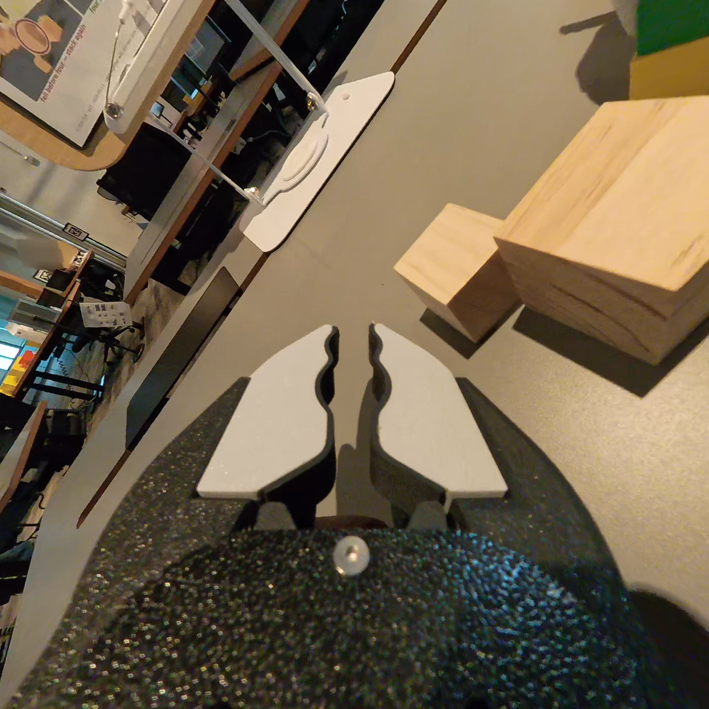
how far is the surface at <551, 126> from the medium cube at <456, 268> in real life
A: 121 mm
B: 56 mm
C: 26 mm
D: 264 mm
A

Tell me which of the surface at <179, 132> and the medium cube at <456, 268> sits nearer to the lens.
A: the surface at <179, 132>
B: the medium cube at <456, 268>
B

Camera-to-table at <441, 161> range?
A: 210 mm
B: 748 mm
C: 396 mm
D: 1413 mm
A

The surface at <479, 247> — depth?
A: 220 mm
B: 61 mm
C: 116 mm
C

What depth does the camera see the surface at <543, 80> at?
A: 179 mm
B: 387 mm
A

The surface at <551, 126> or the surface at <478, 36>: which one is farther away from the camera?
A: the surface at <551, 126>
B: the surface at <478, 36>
B

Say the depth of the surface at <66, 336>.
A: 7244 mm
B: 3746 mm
B

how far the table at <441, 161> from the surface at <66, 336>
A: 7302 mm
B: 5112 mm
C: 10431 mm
B

